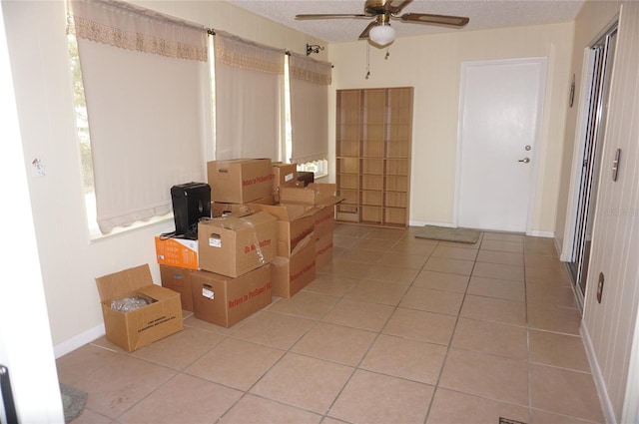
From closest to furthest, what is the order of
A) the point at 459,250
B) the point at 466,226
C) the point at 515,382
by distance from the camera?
1. the point at 515,382
2. the point at 459,250
3. the point at 466,226

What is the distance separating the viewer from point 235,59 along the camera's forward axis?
12.3 feet

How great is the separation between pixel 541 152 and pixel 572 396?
3613mm

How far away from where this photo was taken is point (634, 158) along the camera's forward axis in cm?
193

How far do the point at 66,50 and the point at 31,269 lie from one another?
2.35 meters

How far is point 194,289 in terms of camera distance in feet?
9.81

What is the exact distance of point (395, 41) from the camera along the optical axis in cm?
548

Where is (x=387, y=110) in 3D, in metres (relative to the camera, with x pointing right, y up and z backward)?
(0.91, 1.36, -5.63)

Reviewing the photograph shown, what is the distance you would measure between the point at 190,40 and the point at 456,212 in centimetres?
386

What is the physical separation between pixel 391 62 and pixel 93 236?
428cm

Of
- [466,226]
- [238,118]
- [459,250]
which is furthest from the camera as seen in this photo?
[466,226]

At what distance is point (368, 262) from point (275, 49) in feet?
7.86

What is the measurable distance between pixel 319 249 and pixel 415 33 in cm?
303

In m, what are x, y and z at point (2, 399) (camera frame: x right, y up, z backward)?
(-0.42, -0.25, -0.56)

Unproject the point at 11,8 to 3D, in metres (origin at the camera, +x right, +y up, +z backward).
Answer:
(-1.54, 1.02, -2.12)

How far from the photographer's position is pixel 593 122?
375 cm

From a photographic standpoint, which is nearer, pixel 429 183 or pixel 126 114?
pixel 126 114

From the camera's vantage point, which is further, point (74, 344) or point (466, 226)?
point (466, 226)

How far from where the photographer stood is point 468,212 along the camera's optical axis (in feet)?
18.1

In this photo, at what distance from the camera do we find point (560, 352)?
252cm

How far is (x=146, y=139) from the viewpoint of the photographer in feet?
9.75

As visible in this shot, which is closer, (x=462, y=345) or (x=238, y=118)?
(x=462, y=345)

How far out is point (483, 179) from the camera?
534 centimetres
